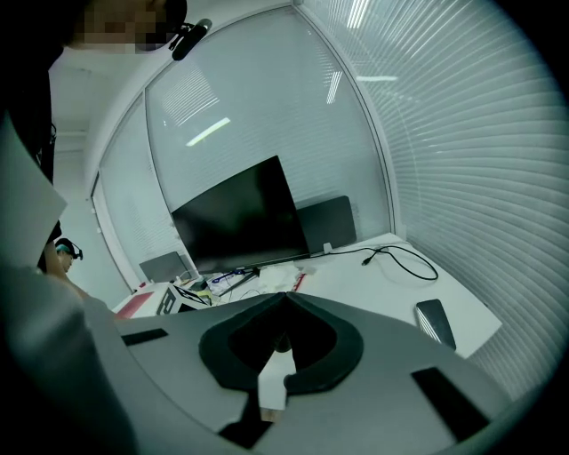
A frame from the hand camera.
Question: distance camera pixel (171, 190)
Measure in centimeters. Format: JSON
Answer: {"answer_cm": 71.9}

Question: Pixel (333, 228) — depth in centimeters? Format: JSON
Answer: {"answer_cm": 61.3}

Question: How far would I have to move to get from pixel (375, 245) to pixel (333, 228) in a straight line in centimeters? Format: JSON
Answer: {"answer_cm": 21.7}

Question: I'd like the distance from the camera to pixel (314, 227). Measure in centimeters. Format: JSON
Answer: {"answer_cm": 62.5}

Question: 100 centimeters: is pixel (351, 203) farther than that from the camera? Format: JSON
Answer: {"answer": false}

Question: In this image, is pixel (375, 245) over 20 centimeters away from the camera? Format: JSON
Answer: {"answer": true}

